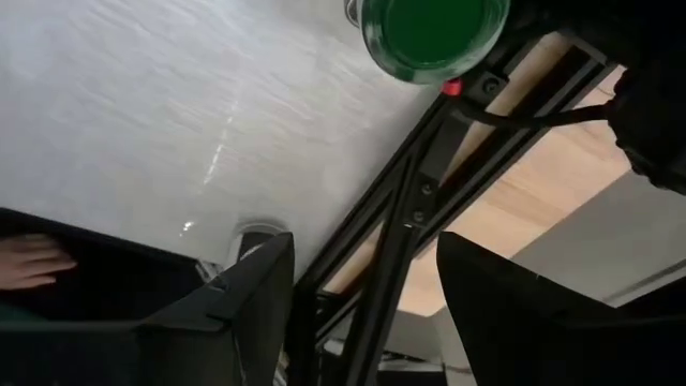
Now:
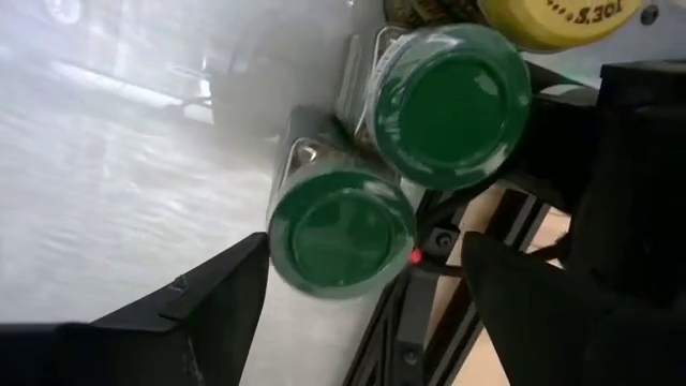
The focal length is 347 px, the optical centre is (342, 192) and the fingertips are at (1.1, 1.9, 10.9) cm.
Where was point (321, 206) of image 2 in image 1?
out of view
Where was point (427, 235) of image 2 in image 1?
[477, 76]
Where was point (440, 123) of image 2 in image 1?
out of view
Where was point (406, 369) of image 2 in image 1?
[420, 198]
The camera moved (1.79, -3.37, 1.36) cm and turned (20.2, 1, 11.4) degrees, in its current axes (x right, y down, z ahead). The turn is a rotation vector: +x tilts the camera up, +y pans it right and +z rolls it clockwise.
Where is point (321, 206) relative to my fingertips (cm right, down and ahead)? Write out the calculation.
Same point in image 1: out of view, so can't triangulate
Depth ≈ 10.1 cm
Right of the camera = (x - centre x) × depth / focal length = (321 - 342) × 10.1 / 347 = -0.6 cm
Down from the camera = (y - centre y) × depth / focal length = (206 - 192) × 10.1 / 347 = 0.4 cm
Offset = (right, down, depth) - fingertips = (-0.6, 0.4, 10.1) - (1.1, 1.9, 10.9) = (-1.7, -1.5, -0.8) cm
Between the fingers? maybe
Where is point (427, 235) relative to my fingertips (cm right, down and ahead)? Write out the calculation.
Same point in image 1: (477, 76)
Lens distortion: small
Without the rotation = (477, 76) rotated by (-20.2, -1, -11.4) degrees = (450, 180)
Shift in y = 180 - 235 = -55 px
Pixels from centre = 180 - 192 = -12 px
Depth = (focal length × move down - pixels from centre × move ahead) / shift = (347 × (-3.37) - (-12) × 1.36) / (-55) = (-1169.39 - (-16.32)) / (-55) = -1153.07 / (-55) = 21.0 cm
Right of the camera = (x - centre x) × depth / focal length = (427 - 342) × 21.0 / 347 = 5.1 cm
Down from the camera = (y - centre y) × depth / focal length = (235 - 192) × 21.0 / 347 = 2.6 cm
Offset = (right, down, depth) - fingertips = (5.1, 2.6, 21.0) - (1.1, 1.9, 10.9) = (4.0, 0.7, 10.1) cm
Between the fingers? no
